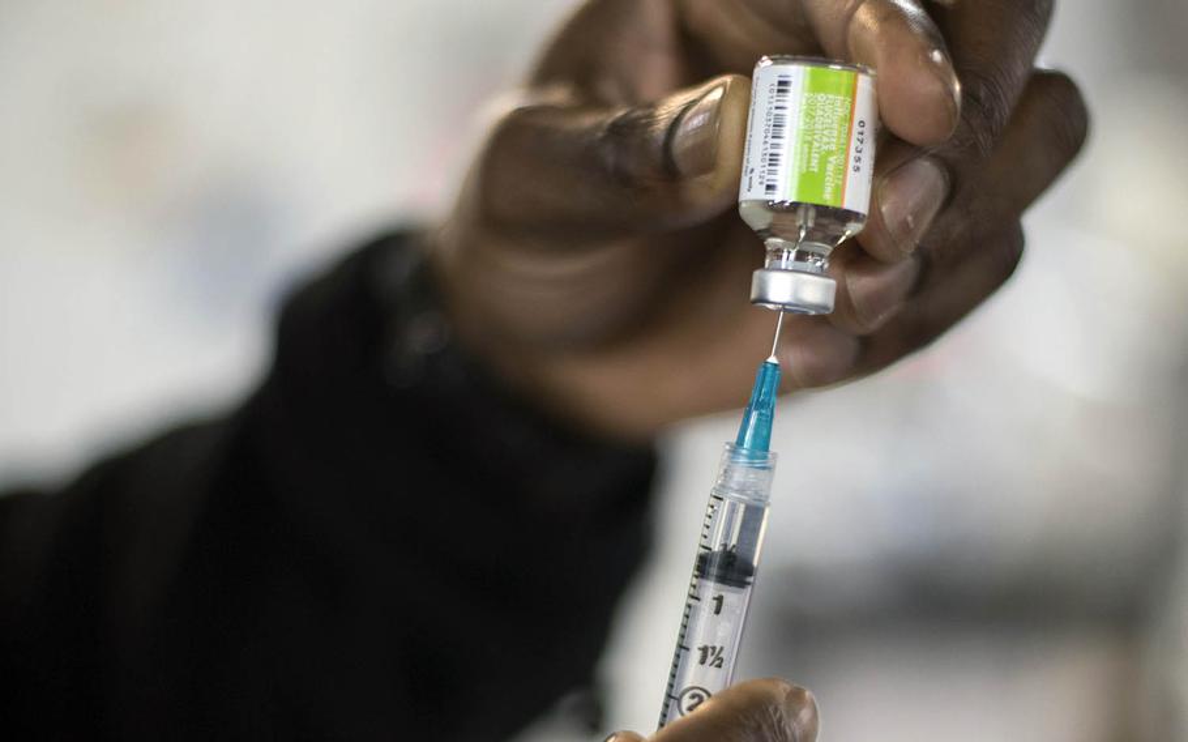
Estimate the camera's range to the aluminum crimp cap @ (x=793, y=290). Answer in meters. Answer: 0.275 m.
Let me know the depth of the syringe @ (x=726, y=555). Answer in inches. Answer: 11.4 in.
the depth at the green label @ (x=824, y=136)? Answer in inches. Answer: 10.5 in.
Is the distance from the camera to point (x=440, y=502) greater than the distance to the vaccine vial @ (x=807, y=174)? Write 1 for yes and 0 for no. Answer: 1
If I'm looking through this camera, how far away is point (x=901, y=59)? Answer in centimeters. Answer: 27.0 cm.
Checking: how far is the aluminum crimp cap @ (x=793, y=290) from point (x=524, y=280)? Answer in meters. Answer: 0.112 m.
